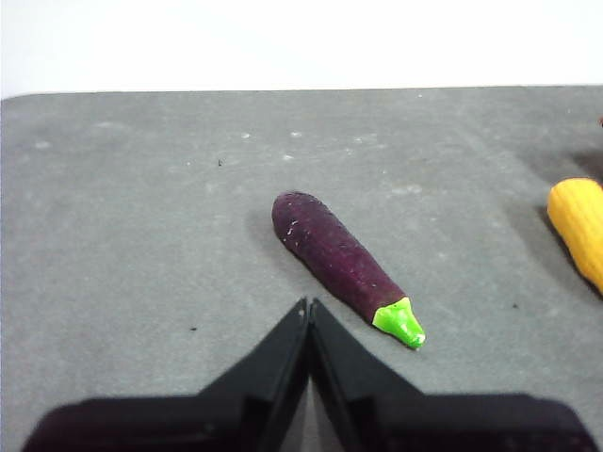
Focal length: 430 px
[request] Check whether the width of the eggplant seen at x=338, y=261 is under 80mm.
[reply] yes
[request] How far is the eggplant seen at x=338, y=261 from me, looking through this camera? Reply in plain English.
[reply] In this image, the depth of the eggplant seen at x=338, y=261 is roughly 28.5cm.
